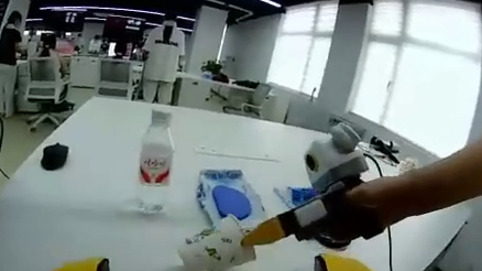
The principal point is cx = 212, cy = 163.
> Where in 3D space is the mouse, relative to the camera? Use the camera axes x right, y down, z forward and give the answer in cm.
(-34.5, 0.3, 42.4)
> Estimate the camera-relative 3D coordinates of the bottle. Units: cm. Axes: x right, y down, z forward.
(-8.1, -1.7, 33.6)
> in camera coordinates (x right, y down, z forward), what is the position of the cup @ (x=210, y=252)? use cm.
(-0.2, 11.5, 26.5)
